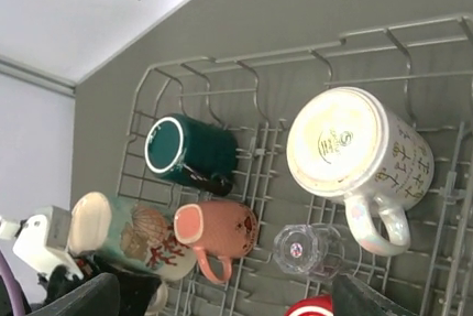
In the picture, would the dark teal mug be moved right or left to get to the cup?
=> right
Based on the image, is the dark teal mug more than 11cm across? Return a boolean.
=> false
Is the width of the cup too great for fingers that open to 4cm? Return a boolean.
=> true
Does the cup have to move farther from or closer to the camera to get to the dark teal mug?
=> farther
